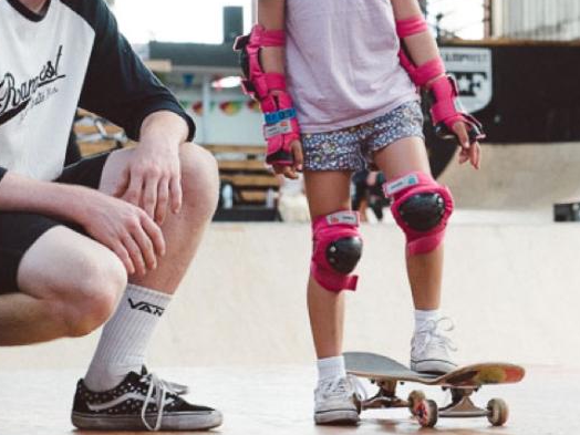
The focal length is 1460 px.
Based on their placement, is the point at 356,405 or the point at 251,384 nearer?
the point at 356,405

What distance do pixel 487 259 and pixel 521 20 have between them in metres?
20.9

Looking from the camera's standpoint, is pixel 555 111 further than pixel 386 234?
Yes

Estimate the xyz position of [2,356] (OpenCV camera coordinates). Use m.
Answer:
(-1.07, 0.52, 5.51)

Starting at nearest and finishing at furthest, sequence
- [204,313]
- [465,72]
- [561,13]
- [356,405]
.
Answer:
1. [356,405]
2. [204,313]
3. [465,72]
4. [561,13]

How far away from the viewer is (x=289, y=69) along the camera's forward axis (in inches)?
132

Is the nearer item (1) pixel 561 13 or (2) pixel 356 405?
(2) pixel 356 405

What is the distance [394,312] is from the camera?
19.4 feet

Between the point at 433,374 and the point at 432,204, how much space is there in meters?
0.39

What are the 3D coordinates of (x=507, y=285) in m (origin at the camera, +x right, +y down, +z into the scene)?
(0.92, 0.29, 6.16)

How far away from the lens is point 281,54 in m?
3.32

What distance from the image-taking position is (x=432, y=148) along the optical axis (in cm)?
2092

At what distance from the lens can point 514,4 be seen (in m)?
26.7

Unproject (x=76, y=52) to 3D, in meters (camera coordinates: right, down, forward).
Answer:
(-0.40, -0.31, 2.75)

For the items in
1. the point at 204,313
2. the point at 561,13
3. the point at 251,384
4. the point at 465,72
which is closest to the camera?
the point at 251,384

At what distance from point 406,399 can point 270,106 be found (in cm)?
78

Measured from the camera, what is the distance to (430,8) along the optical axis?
26.1 m

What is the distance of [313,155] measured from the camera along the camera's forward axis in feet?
10.8

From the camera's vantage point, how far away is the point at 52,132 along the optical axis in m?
2.73

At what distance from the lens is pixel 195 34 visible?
81.8ft

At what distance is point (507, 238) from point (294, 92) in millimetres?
3136

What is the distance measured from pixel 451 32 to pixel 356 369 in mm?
22040

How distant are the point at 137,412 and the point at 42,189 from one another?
1.76 ft
